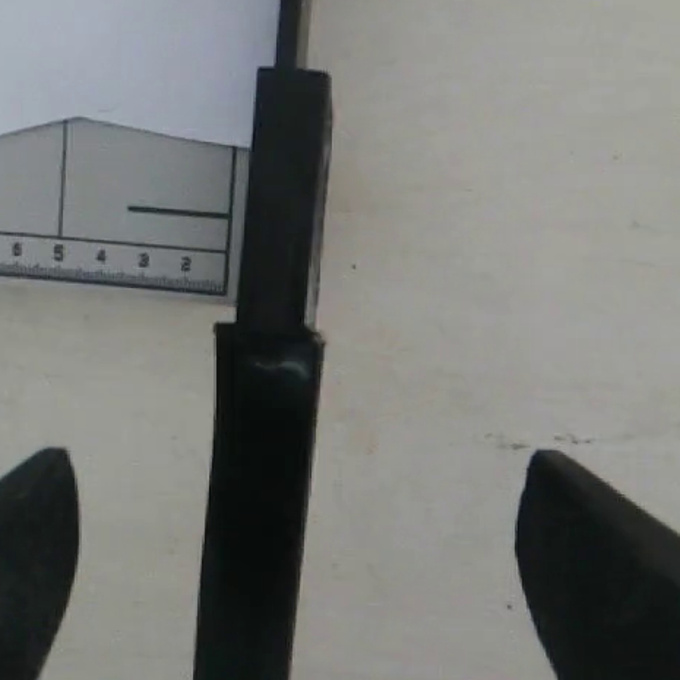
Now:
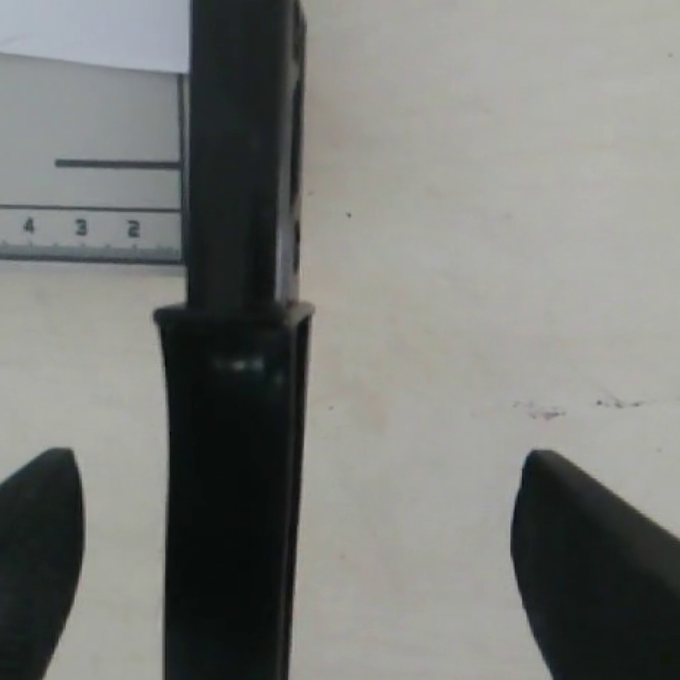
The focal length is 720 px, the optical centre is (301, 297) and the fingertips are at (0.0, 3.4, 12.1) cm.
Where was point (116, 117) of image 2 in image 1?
[181, 176]
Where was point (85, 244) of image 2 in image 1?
[145, 274]
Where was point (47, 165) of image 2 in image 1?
[121, 210]
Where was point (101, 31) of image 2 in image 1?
[176, 110]
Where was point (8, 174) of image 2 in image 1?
[88, 215]
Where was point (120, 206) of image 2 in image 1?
[177, 246]
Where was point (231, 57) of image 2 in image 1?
[284, 137]
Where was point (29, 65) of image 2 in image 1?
[116, 131]
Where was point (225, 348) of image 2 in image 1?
[267, 356]
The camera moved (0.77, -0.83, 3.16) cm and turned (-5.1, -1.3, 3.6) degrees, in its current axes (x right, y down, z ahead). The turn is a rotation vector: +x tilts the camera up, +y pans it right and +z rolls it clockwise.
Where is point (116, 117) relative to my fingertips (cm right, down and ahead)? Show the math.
In image 1: (181, 176)
Lens distortion: small
Without the rotation = (181, 176) rotated by (5.1, 1.3, -3.6) degrees = (186, 117)
Disparity in x = 186 − 116 = 70 px
Pixels from centre = 186 − 301 = -115 px
Depth = (focal length × move right − pixels from centre × move ahead) / disparity = (720 × 0.77 − (-115) × 3.16) / 70 = (554.4 − (-363.4)) / 70 = 917.8 / 70 = 13.1 cm
Right of the camera = (x − centre x) × depth / focal length = (116 − 301) × 13.1 / 720 = -3.4 cm
Down from the camera = (y − centre y) × depth / focal length = (117 − 297) × 13.1 / 720 = -3.3 cm
Offset = (right, down, depth) − fingertips = (-3.4, -3.3, 13.1) − (0.0, 3.4, 12.1) = (-3.4, -6.7, 1.0) cm
Between the fingers? no
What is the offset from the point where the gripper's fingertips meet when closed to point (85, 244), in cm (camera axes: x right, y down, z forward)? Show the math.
In image 1: (145, 274)
Lens distortion: small
Without the rotation = (145, 274) rotated by (5.1, 1.3, -3.6) degrees = (158, 219)
Disparity in x = 158 − 85 = 73 px
Pixels from centre = 158 − 301 = -143 px
Depth = (focal length × move right − pixels from centre × move ahead) / disparity = (720 × 0.77 − (-143) × 3.16) / 73 = (554.4 − (-451.88)) / 73 = 1006.28 / 73 = 13.8 cm
Right of the camera = (x − centre x) × depth / focal length = (85 − 301) × 13.8 / 720 = -4.1 cm
Down from the camera = (y − centre y) × depth / focal length = (244 − 297) × 13.8 / 720 = -1.0 cm
Offset = (right, down, depth) − fingertips = (-4.1, -1.0, 13.8) − (0.0, 3.4, 12.1) = (-4.1, -4.4, 1.7) cm
Between the fingers? no
